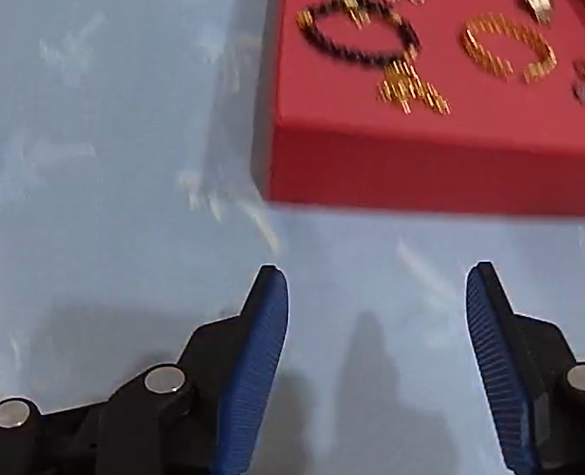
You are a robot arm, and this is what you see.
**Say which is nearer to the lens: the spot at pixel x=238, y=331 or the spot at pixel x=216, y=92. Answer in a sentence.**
That would be the spot at pixel x=238, y=331.

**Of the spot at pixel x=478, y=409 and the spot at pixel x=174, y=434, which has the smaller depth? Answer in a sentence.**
The nearer one is the spot at pixel x=174, y=434.

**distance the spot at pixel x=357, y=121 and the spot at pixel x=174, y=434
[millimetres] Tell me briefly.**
Straight line: 199 millimeters.

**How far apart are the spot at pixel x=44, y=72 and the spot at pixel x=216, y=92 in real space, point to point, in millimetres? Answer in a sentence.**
The distance is about 94 millimeters.

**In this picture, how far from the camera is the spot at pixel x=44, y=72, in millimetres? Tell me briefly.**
Close to 250 millimeters.

